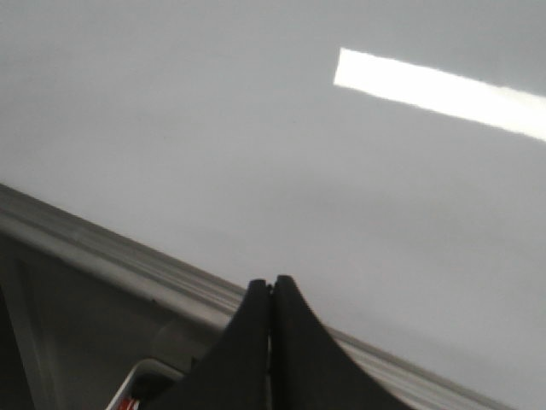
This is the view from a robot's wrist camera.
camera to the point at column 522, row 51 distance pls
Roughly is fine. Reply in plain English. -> Somewhere near 18cm.
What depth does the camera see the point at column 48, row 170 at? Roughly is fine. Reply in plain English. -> Estimated at 20cm.
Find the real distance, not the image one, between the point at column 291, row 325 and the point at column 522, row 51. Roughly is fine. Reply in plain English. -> Estimated: 16cm.
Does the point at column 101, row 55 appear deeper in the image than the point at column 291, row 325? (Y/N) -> Y
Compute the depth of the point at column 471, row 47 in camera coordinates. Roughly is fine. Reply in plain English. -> The camera is 18cm from the point at column 471, row 47.
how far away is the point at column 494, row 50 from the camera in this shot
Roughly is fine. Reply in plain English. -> Estimated at 18cm.
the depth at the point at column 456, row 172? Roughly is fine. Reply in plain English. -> Somewhere near 17cm.
